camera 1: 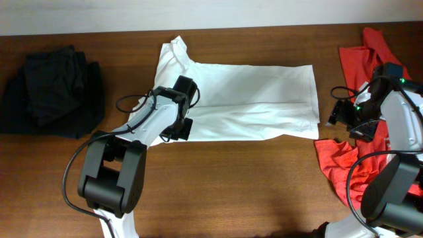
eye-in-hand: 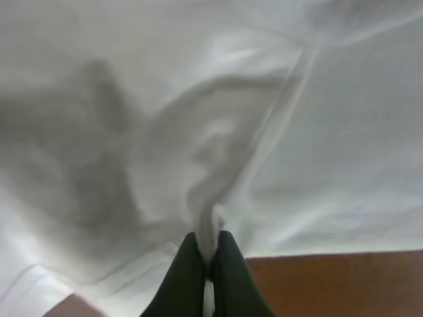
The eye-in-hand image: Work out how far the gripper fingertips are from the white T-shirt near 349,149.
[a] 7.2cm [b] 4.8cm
b
